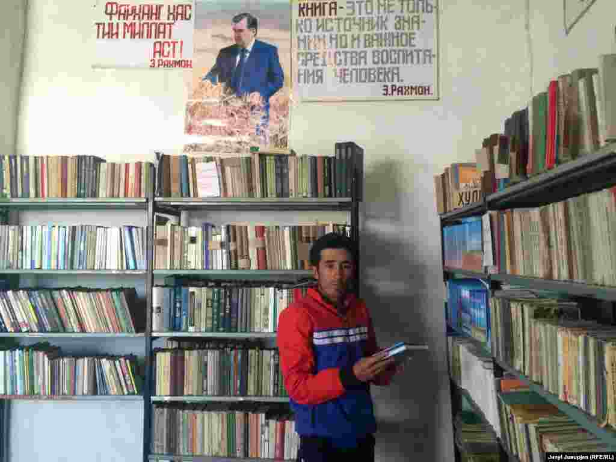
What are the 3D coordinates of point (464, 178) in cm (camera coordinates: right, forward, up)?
(86, 255, 28)

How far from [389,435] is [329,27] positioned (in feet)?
9.38

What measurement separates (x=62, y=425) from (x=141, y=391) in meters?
0.87

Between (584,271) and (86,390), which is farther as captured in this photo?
(86,390)

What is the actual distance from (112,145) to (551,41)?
309cm

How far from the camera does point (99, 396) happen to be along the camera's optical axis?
286 cm

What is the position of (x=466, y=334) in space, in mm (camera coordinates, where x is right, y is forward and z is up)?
(847, 2490, -551)

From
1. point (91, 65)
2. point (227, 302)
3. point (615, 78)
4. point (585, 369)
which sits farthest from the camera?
point (91, 65)

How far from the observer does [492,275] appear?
1993mm

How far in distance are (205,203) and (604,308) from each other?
2.16 m

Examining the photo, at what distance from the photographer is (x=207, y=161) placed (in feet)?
9.42

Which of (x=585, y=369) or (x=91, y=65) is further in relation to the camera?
(x=91, y=65)

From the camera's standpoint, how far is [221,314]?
9.23 feet

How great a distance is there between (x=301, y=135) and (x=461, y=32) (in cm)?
132

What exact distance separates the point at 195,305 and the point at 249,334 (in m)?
0.38

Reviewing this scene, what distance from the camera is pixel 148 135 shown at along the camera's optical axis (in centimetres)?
335

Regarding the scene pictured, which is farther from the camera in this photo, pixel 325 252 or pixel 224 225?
pixel 224 225

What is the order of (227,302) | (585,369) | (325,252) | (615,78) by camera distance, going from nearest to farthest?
(615,78), (585,369), (325,252), (227,302)

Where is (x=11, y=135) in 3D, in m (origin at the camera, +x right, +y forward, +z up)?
(-2.15, 3.37, 0.69)

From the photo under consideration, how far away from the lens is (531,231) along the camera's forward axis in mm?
1662

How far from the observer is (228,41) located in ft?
11.0

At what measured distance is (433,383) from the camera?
3158 millimetres

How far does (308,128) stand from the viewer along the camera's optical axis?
3.29 m
